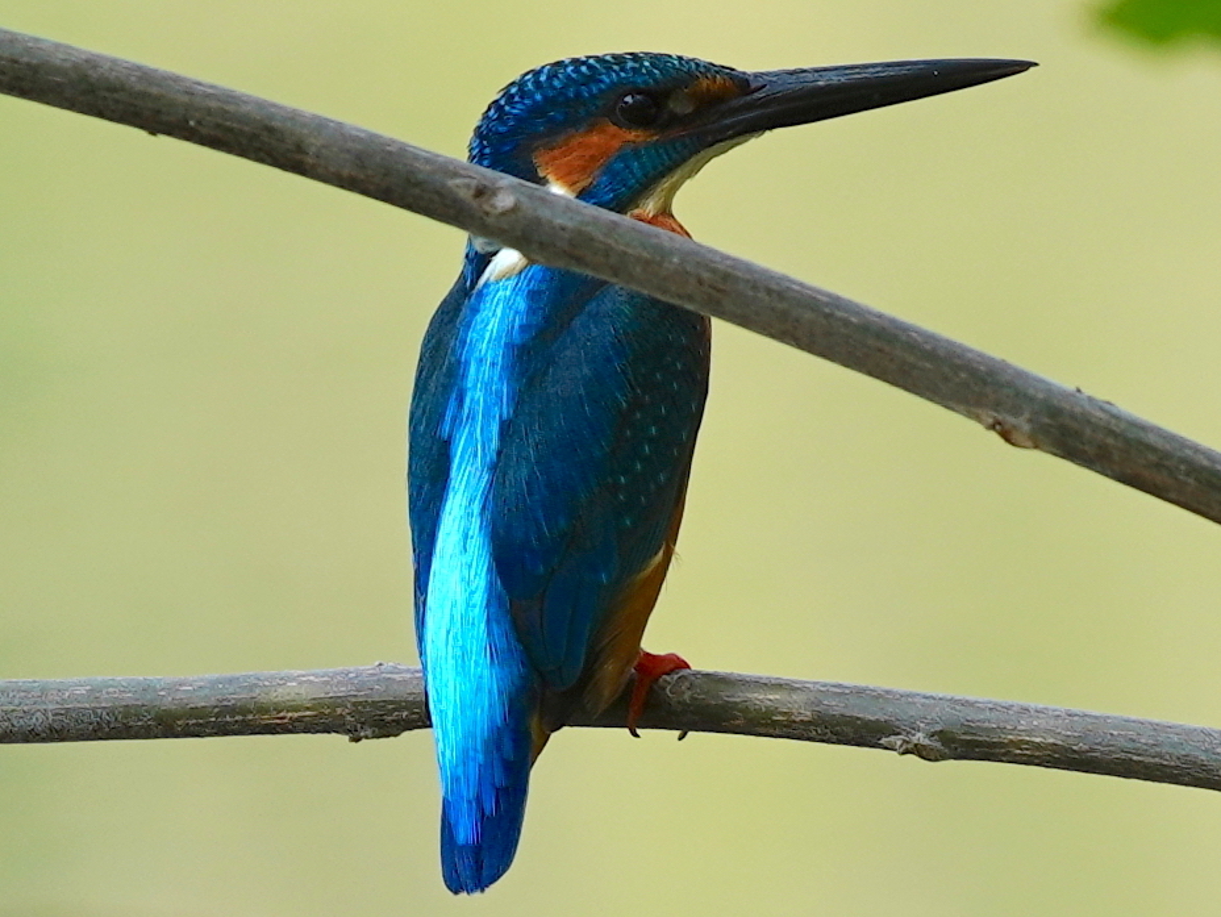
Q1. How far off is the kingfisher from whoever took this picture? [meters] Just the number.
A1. 0.282

